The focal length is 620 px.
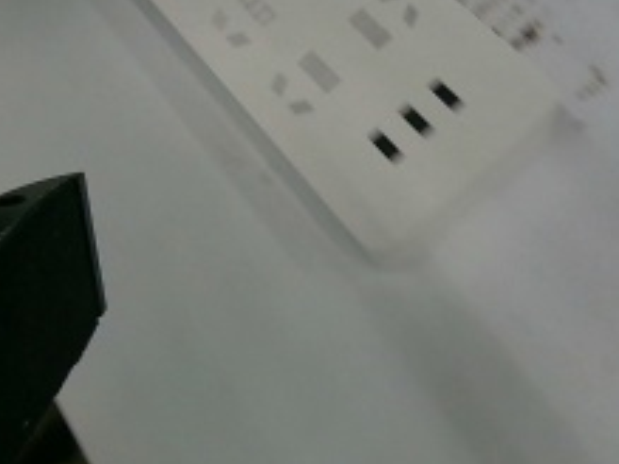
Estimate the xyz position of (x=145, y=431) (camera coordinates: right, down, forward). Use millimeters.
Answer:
(-62, 75, 239)

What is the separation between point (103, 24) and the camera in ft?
0.965

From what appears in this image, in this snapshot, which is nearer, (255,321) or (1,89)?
(255,321)

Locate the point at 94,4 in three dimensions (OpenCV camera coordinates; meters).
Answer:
(-0.106, -0.113, 0.299)

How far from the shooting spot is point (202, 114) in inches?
10.62

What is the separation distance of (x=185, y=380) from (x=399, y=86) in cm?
13.7

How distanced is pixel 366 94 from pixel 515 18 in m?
0.079

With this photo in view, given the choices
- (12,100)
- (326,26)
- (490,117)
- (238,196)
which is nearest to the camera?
(490,117)

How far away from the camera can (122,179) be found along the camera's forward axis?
0.888ft

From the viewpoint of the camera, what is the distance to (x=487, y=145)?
0.206 m

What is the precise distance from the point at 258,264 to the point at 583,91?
144 millimetres

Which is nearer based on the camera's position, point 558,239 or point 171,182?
point 558,239

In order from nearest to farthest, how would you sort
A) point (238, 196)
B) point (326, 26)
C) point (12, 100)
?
1. point (326, 26)
2. point (238, 196)
3. point (12, 100)

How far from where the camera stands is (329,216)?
244mm

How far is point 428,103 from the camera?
21.4 cm

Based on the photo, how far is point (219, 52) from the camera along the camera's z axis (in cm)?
24.3

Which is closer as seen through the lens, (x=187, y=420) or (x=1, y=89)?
(x=187, y=420)

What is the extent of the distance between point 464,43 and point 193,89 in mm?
122

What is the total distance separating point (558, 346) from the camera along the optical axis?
21.1cm

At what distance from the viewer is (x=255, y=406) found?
0.759 ft

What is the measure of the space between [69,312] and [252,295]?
0.154 meters

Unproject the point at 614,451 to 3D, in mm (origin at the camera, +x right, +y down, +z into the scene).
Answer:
(98, 70, 199)
